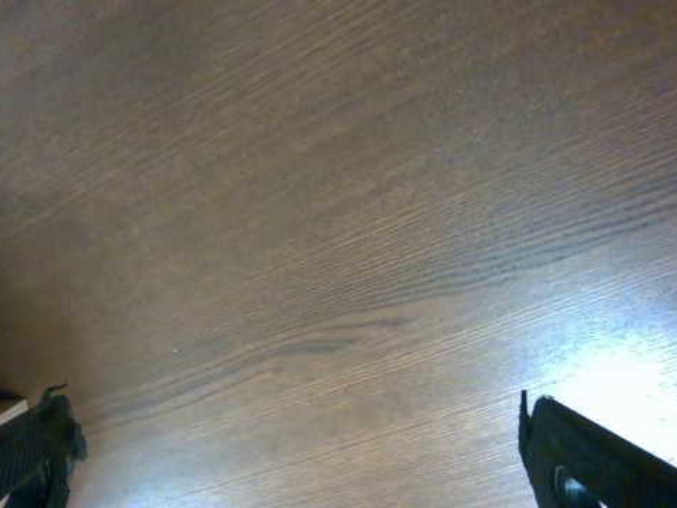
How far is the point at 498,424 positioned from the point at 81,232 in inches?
13.14

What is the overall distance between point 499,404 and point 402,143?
0.621 ft

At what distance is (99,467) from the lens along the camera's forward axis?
369 mm

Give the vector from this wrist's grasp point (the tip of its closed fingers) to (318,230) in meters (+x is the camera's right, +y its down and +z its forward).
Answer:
(-0.007, -0.050, 0.219)

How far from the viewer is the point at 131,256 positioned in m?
0.33

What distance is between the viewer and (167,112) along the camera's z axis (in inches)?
12.16

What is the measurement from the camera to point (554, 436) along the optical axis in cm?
8.6

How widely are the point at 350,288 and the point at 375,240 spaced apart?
38 mm

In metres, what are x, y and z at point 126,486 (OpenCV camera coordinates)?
(-0.178, 0.195, 0.369)

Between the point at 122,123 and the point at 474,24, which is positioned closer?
the point at 474,24

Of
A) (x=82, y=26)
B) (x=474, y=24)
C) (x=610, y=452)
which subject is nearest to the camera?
(x=610, y=452)

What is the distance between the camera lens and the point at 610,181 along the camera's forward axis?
290 mm

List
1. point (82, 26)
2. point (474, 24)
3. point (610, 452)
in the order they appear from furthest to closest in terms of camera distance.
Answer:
1. point (82, 26)
2. point (474, 24)
3. point (610, 452)

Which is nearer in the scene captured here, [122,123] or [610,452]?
[610,452]

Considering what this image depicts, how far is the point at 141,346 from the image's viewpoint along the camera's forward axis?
13.52 inches

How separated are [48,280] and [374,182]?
0.863ft

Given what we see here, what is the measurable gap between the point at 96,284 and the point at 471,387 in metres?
0.29

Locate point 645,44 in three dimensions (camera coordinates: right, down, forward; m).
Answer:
(0.176, -0.121, 0.275)

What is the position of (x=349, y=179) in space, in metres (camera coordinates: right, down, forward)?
(0.006, -0.049, 0.305)

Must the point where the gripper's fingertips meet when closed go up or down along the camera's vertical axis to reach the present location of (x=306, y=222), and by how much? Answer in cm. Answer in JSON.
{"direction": "up", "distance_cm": 5.6}

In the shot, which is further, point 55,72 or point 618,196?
point 55,72

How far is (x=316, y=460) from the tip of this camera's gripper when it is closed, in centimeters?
27.9

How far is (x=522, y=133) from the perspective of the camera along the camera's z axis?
290 mm

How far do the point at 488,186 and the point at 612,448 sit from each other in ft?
0.79

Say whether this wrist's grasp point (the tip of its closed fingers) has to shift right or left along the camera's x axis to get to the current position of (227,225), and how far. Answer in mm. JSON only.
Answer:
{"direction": "left", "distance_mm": 71}

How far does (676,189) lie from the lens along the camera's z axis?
0.942ft

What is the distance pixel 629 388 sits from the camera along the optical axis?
31.2cm
